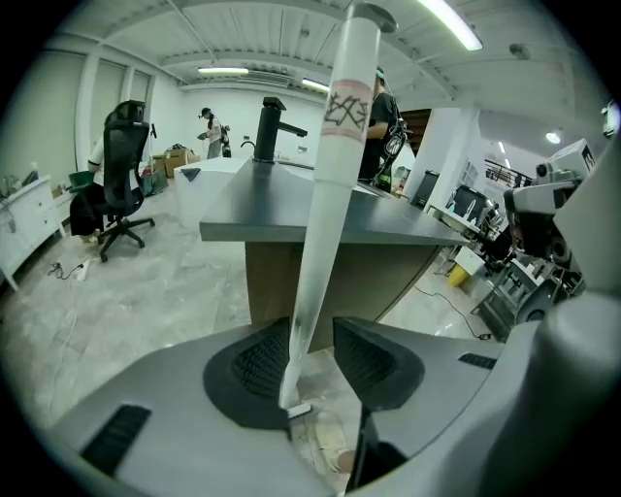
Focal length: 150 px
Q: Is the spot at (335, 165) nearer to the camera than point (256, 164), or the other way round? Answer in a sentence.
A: The spot at (335, 165) is in front.
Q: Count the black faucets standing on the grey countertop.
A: There is one black faucet on the countertop.
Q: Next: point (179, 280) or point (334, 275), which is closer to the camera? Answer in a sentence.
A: Point (334, 275) is closer to the camera.
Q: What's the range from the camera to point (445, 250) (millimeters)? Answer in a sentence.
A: The depth is 1749mm.
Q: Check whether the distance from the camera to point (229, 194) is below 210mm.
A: Yes.
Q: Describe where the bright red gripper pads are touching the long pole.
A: The gripper pads are black rather than red, and they are on either side of the pole's lower end.
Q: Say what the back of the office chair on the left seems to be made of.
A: The chair's back seems to be made of mesh fabric on a plastic frame.
